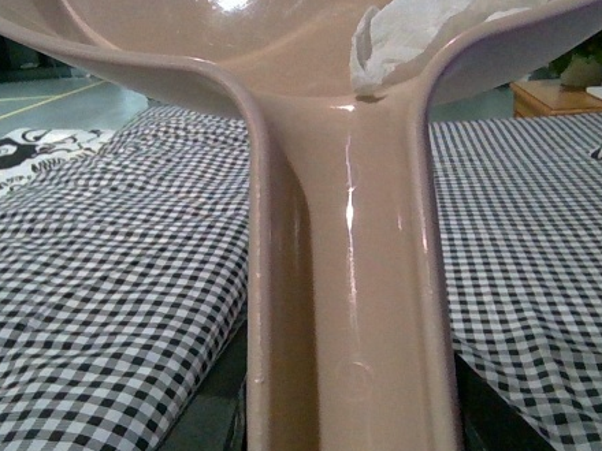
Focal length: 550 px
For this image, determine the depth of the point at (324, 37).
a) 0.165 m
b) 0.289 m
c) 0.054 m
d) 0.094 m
a
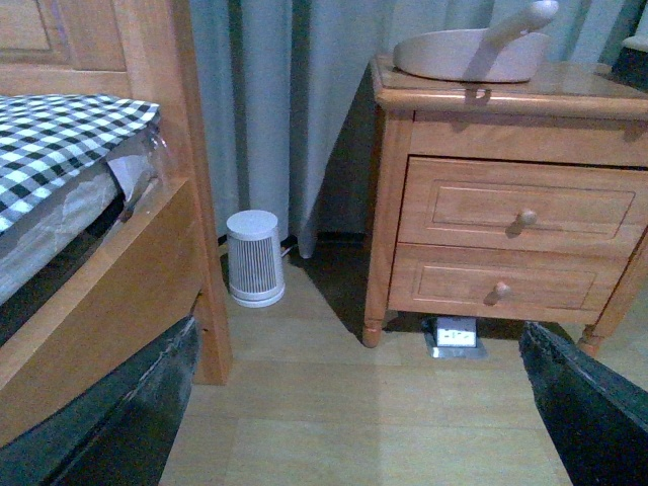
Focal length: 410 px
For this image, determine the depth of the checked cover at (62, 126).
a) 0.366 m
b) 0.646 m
a
